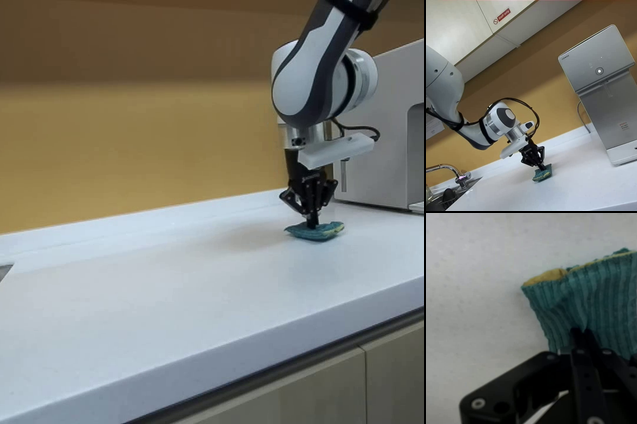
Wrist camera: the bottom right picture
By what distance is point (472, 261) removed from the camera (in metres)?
0.176

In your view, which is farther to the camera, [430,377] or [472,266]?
[430,377]

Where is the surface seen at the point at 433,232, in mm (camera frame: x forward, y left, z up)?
(172, 75, 67)

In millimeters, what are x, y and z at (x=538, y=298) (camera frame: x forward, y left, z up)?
(151, -5, 14)

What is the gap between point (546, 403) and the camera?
0.386 ft

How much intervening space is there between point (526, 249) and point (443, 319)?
10.5 centimetres

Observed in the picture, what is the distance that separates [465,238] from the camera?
0.169 m

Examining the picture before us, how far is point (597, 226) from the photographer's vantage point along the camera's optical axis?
14.7 cm

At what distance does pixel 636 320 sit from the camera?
0.155m

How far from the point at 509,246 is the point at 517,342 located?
0.086 metres

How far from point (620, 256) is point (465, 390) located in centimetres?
20.9

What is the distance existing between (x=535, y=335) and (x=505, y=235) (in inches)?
3.46

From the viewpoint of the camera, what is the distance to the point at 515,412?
88 mm

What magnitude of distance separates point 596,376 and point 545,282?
7.6 cm

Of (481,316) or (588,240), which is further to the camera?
(481,316)

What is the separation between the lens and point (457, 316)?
203 millimetres

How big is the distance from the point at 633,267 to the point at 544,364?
88mm

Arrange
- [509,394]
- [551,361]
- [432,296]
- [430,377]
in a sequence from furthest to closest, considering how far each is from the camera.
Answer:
1. [430,377]
2. [432,296]
3. [551,361]
4. [509,394]

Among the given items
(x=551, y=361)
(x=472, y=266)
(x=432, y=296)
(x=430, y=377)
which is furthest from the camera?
(x=430, y=377)

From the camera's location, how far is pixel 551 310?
0.153m

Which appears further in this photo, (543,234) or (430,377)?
(430,377)

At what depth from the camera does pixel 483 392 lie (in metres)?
0.093

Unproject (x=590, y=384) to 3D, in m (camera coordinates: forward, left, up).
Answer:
(0.090, -0.025, -0.028)
